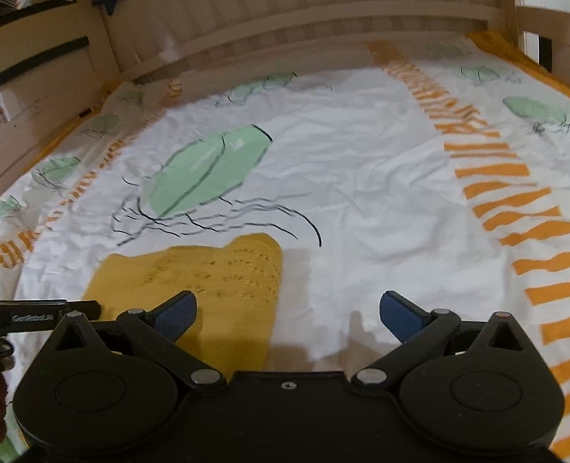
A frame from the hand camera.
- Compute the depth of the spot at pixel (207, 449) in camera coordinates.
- 37 mm
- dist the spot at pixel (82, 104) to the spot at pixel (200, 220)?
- 1144 mm
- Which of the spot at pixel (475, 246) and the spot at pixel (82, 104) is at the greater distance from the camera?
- the spot at pixel (82, 104)
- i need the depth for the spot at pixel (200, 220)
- 311 mm
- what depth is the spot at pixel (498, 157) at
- 247 mm
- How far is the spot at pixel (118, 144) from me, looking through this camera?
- 700 mm
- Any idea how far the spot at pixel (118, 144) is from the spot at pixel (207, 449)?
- 870 mm
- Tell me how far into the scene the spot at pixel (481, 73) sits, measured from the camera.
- 475 mm
